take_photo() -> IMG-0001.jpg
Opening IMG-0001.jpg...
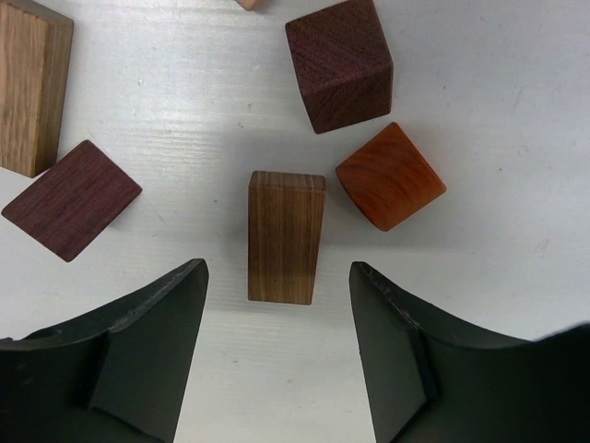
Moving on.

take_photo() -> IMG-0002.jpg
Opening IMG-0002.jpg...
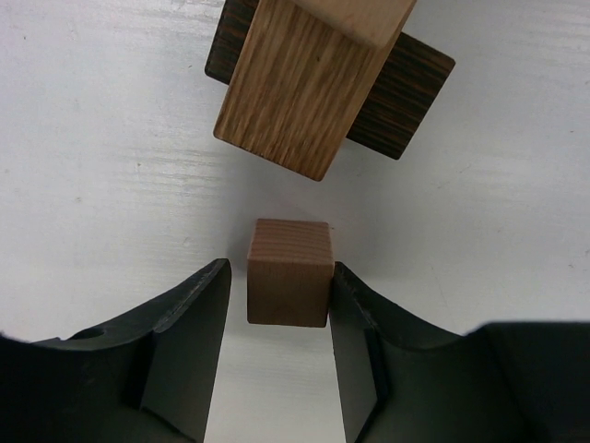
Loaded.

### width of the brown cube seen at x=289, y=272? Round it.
I'd put it at 0.03 m.

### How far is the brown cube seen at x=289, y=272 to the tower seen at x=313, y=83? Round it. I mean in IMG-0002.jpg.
Somewhere around 0.07 m.

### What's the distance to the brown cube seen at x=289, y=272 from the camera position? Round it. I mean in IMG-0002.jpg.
I'd estimate 0.12 m.

